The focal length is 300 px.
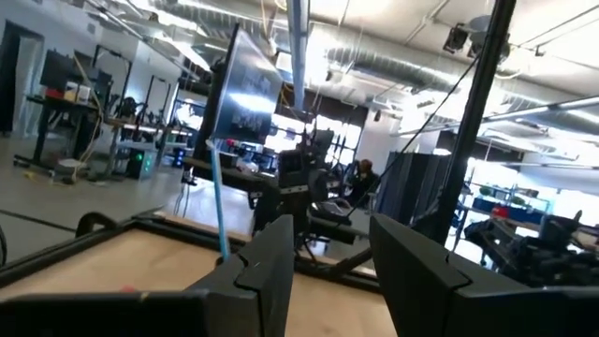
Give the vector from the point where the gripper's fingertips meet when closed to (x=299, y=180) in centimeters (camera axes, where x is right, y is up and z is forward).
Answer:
(-1.6, 0.2, 49.7)

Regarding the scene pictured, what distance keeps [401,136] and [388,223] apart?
5.772 metres

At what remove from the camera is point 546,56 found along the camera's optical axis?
3711 mm

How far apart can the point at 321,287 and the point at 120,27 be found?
5840mm

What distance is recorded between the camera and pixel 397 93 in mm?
5445

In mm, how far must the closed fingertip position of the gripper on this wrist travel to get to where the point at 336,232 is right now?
997

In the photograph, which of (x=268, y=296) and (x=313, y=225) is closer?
(x=268, y=296)

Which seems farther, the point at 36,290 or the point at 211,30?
the point at 211,30

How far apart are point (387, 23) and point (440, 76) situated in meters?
1.081

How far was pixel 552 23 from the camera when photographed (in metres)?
3.228

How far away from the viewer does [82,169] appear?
400.2 centimetres

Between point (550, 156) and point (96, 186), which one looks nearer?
point (96, 186)

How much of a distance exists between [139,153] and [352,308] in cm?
485.5

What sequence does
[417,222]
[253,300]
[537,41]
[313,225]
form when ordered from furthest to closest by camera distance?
[537,41]
[313,225]
[417,222]
[253,300]

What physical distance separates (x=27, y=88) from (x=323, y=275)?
544.3cm

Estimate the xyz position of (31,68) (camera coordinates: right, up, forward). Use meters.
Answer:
(-3.815, 1.449, 4.229)

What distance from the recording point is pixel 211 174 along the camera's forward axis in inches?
46.64

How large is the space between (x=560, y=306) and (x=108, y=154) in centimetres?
526.1

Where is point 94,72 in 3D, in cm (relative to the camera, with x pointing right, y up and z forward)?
(-293.1, 139.6, 422.7)

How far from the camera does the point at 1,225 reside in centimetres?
230.4

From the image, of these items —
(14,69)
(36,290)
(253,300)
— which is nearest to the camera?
(253,300)

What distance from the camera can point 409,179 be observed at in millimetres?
5559

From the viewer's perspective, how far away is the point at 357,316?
0.597 m

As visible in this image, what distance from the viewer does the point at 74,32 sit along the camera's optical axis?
457.2cm

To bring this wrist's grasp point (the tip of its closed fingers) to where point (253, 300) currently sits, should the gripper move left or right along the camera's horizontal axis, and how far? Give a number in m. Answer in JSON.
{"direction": "left", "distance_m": 0.019}

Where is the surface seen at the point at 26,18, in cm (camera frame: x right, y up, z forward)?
(-375.4, 209.1, 410.3)

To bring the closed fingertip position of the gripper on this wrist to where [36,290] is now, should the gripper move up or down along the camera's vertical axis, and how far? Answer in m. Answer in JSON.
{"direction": "down", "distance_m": 0.146}
